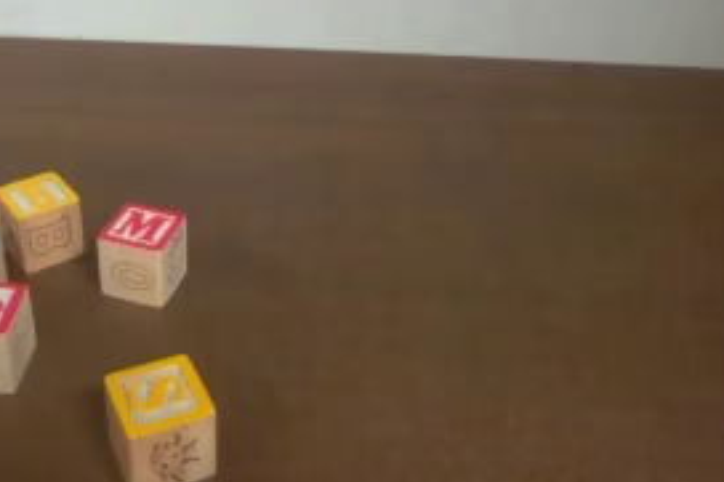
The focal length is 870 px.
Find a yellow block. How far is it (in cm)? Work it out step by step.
Position in the image: (161, 400)
Endpoints: (119, 408), (200, 381)
Span in pixels = sqrt((200 - 119)^2 + (408 - 381)^2) = 85 px
Physical span ≈ 2.9 cm
Distance = focal length * physical span / span in pixels = 870 * 2.9 / 85 = 29.7 cm
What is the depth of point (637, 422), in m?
0.327
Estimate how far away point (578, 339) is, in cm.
36.7
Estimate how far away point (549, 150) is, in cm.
51.0
